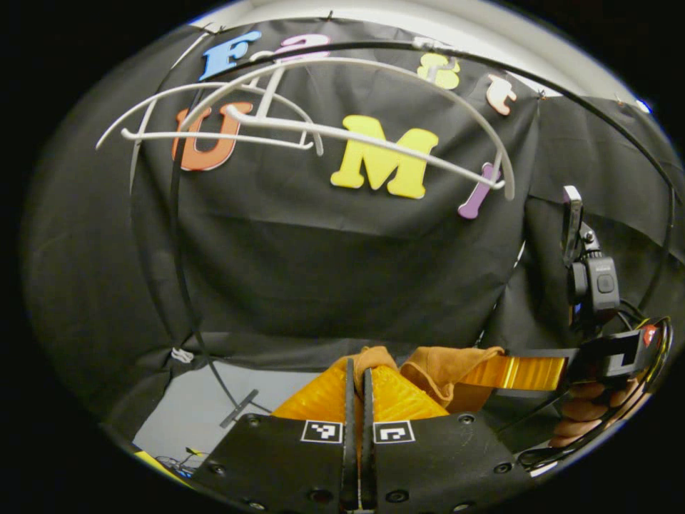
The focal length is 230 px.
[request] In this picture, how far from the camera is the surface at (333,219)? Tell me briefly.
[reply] Somewhere near 73.2cm.
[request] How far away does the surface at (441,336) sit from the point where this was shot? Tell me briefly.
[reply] I'd say 96.2cm.
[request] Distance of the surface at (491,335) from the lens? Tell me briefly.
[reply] 82.2cm.
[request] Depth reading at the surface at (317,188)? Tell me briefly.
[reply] 69.1cm from the camera.
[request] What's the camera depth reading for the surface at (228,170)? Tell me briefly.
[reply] It's about 62.9cm away.
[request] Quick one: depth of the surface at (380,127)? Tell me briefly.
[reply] It's roughly 63.1cm from the lens.
